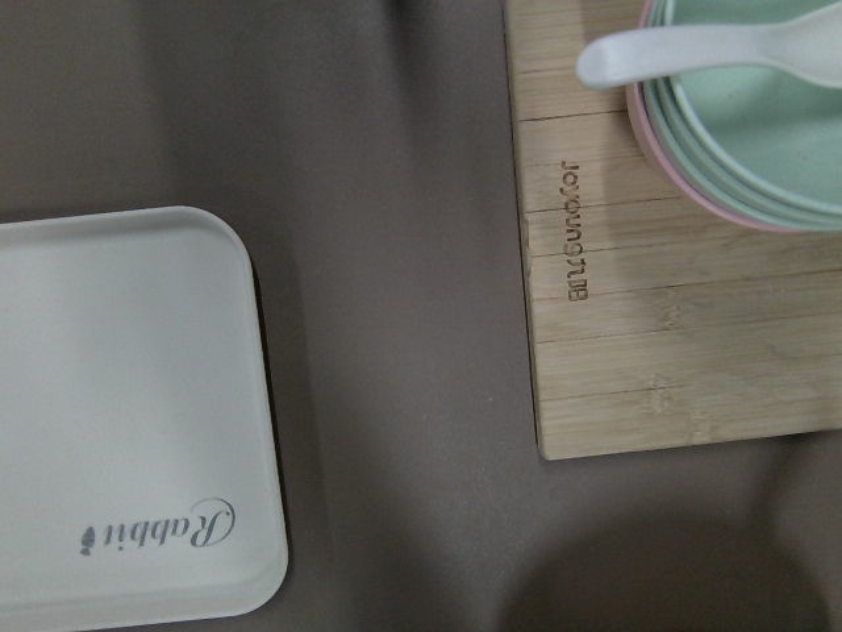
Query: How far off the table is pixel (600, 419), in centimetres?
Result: Roughly 1.6 cm
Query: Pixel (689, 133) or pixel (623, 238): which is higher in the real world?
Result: Pixel (689, 133)
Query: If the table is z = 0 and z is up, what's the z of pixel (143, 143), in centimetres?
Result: Roughly 0.0 cm
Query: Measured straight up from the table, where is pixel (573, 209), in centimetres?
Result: Roughly 1.6 cm
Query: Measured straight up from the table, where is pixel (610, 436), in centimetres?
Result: Roughly 1.6 cm
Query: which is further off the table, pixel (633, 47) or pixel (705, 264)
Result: Pixel (633, 47)
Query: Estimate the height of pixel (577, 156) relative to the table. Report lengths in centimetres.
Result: Roughly 1.6 cm
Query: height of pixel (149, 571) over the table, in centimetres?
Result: Roughly 0.0 cm
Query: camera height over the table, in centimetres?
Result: Roughly 32.6 cm
